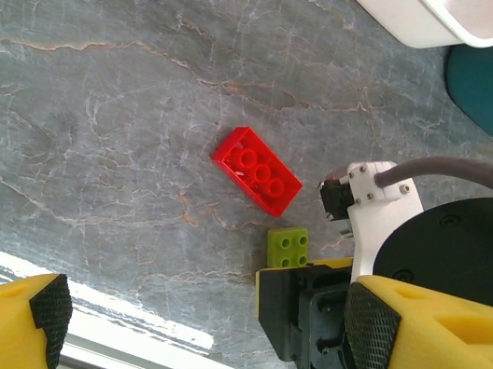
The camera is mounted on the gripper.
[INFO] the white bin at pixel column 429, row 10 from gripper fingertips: 26.8 cm.
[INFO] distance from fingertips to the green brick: 20.2 cm.
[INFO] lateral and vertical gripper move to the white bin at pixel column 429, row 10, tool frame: Right by 15.6 cm, up by 5.3 cm.
